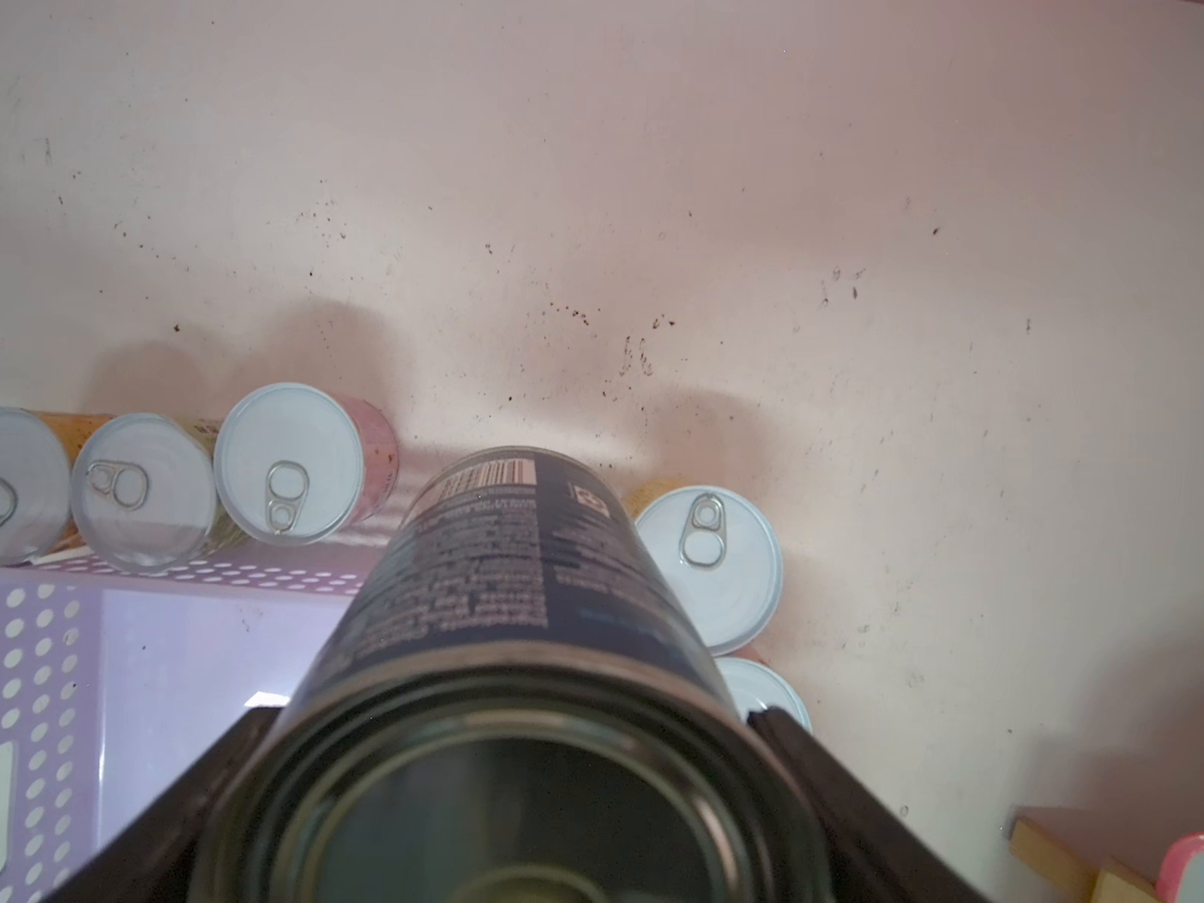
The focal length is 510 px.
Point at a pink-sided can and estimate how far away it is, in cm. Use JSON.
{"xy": [306, 453], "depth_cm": 24.9}
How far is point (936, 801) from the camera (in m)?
0.291
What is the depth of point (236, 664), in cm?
31.3
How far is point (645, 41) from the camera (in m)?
0.296
